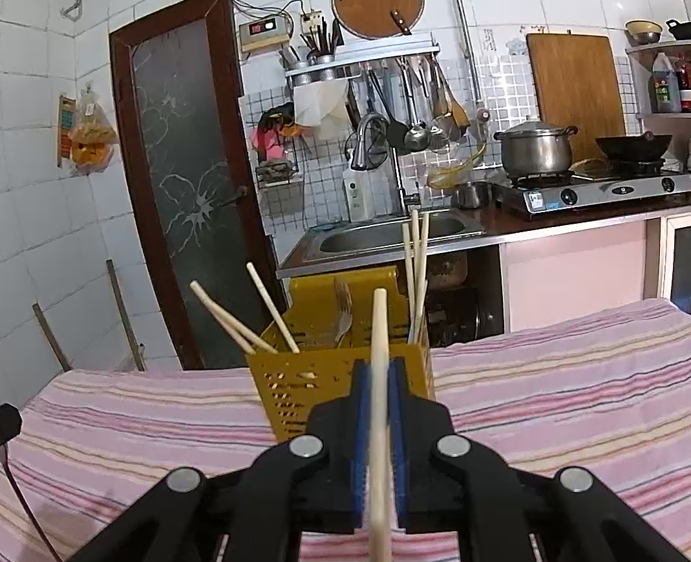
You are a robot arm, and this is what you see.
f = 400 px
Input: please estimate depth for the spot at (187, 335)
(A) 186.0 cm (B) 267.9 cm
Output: A
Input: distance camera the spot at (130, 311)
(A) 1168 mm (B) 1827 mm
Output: B
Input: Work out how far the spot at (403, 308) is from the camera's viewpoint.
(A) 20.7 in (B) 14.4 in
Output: B
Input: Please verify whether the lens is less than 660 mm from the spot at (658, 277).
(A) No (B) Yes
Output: A
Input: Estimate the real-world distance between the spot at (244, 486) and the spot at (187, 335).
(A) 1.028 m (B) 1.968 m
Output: B
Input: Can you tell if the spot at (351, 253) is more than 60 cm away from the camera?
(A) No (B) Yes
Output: B
